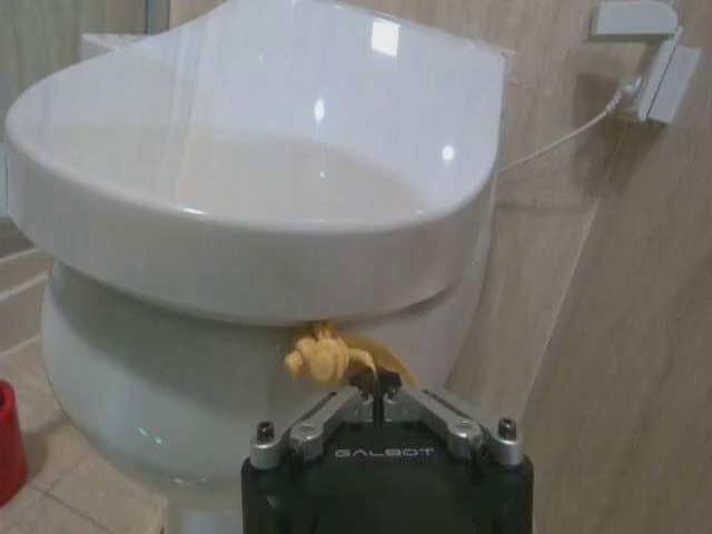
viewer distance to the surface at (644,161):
0.657 m
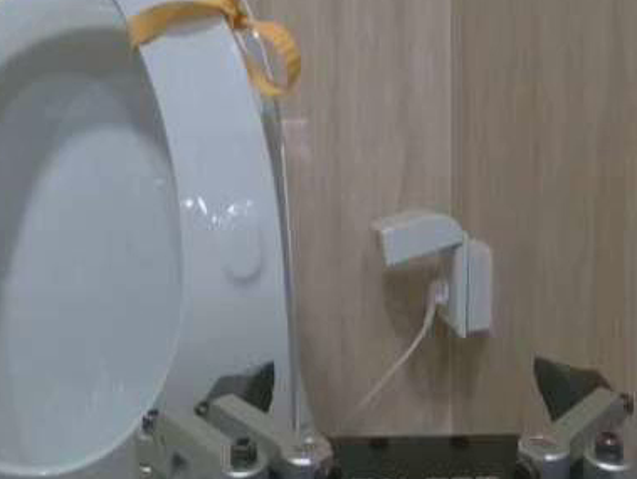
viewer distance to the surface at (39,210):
0.524 m
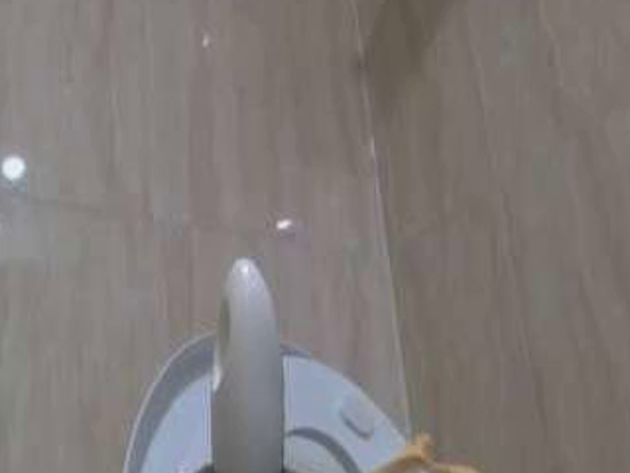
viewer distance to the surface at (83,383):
0.839 m
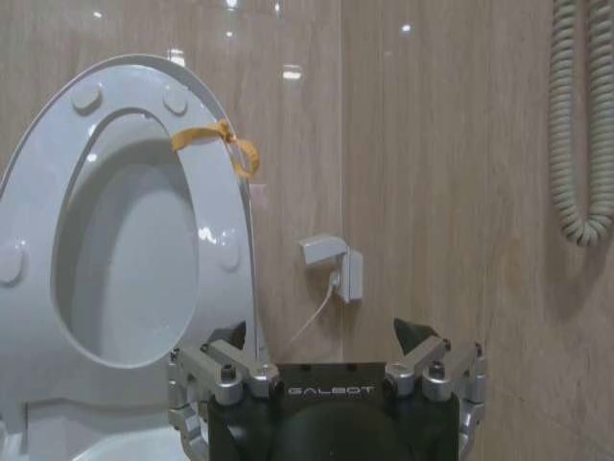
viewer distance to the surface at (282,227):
0.869 m
